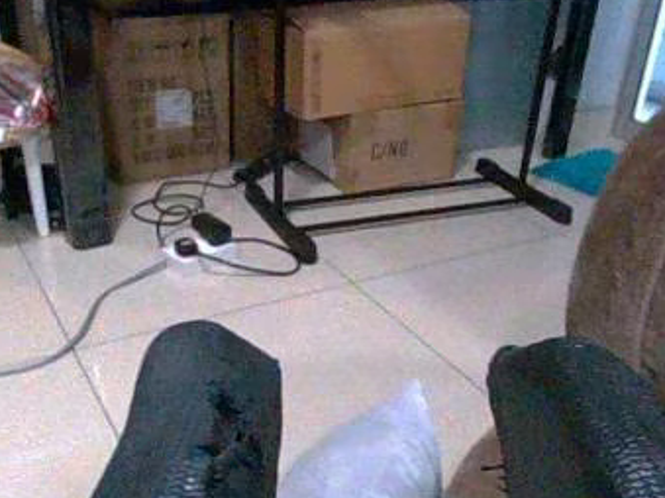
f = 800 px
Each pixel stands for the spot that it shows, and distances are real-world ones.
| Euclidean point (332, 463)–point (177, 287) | 958 millimeters |
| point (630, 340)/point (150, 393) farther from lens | point (630, 340) |
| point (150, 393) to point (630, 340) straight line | 558 millimeters |
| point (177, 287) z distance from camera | 1484 millimeters |
